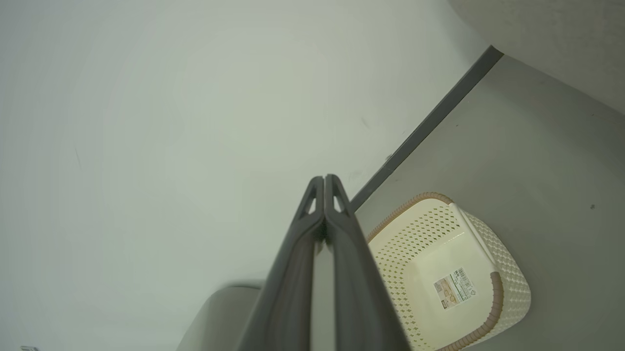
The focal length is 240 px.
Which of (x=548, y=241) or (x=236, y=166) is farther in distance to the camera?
(x=236, y=166)

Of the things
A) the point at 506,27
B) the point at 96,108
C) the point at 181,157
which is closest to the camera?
the point at 506,27

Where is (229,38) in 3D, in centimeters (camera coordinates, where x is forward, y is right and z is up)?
(44.6, -15.4, 24.6)

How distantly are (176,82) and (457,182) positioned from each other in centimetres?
61.5

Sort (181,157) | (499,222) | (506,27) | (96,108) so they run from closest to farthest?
1. (506,27)
2. (499,222)
3. (96,108)
4. (181,157)

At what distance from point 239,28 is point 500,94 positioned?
0.51m

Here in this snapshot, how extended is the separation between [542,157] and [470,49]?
0.28 meters

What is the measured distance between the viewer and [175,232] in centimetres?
73.1

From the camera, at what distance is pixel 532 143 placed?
0.40m

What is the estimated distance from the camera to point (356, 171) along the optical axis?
76.1 centimetres

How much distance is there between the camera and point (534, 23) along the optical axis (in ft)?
0.72

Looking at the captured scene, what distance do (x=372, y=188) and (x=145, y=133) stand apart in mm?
626

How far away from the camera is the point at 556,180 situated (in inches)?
13.88

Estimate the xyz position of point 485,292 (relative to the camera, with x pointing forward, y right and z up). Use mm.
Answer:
(383, 282, -199)

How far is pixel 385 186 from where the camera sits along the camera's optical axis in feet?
2.27

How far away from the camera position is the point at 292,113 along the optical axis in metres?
0.58

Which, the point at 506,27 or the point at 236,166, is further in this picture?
the point at 236,166

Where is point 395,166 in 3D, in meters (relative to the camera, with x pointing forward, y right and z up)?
(0.682, 0.234, 0.013)

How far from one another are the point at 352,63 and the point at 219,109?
311mm

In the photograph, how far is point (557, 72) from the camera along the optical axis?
0.27 metres

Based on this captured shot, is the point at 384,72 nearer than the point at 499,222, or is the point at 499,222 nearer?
the point at 499,222

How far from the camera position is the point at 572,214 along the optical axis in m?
0.33

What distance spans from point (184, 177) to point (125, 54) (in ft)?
1.11
